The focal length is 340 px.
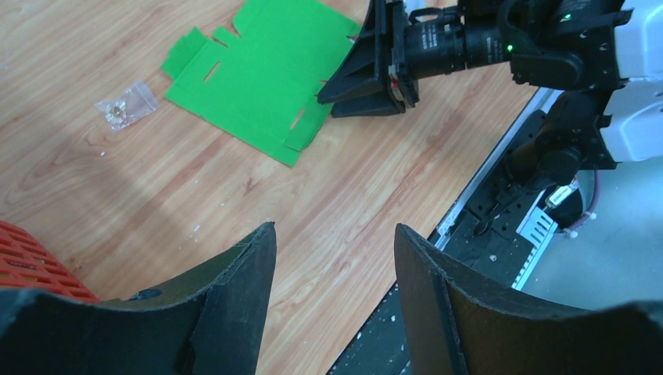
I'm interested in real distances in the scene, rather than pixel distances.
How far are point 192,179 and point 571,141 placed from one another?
405 millimetres

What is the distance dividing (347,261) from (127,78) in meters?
0.344

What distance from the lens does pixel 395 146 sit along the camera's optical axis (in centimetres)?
44.4

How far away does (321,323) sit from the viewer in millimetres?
374

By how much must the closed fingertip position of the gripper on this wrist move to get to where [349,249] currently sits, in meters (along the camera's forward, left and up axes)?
(0.250, -0.016, -0.052)

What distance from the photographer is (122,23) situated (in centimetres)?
42.1

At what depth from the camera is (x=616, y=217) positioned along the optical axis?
1.551ft

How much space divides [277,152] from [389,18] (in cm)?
19.5

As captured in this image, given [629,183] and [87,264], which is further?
[629,183]

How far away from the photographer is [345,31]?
47.2 centimetres

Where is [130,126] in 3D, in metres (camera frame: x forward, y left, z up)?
(0.391, 0.241, 0.074)

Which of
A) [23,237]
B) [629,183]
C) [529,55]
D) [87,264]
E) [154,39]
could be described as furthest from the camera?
[629,183]

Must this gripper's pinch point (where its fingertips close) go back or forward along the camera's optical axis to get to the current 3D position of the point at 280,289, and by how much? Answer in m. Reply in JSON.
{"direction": "forward", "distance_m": 0.226}

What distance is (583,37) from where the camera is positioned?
25.2 cm

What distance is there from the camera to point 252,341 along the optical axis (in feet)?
0.355

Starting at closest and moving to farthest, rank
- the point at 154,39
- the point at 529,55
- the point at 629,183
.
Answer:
the point at 529,55 → the point at 154,39 → the point at 629,183

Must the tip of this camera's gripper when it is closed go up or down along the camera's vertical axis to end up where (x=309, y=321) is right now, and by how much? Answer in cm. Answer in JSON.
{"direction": "down", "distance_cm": 12.7}

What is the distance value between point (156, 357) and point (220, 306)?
22 millimetres

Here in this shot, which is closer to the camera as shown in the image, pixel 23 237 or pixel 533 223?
pixel 23 237

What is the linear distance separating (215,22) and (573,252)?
566mm

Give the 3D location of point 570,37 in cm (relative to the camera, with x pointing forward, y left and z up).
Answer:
(25.6, -17.9, 11.7)

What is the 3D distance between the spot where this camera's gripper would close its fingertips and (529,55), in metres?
0.244

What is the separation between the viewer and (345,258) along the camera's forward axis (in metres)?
0.397

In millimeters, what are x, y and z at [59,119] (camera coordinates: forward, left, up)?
(379, 315, 80)

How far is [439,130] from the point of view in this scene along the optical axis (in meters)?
0.462

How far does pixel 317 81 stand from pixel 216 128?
0.467 feet

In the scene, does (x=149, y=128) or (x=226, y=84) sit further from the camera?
(x=226, y=84)
